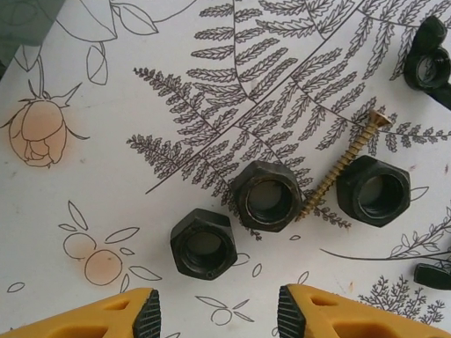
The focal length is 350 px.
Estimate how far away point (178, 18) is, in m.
0.091
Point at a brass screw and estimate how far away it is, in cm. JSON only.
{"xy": [377, 120], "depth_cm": 9.6}
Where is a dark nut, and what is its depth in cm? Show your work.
Location: (203, 247)
Edges: (195, 210), (210, 279)
Span in pixels = sqrt((210 - 195)^2 + (279 - 210)^2) = 71 px
True span: about 2.1 cm
Depth = focal length * true span / span in pixels = 350 * 2.1 / 71 = 10.4 cm
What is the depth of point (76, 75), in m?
0.093
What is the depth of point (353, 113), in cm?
10.0
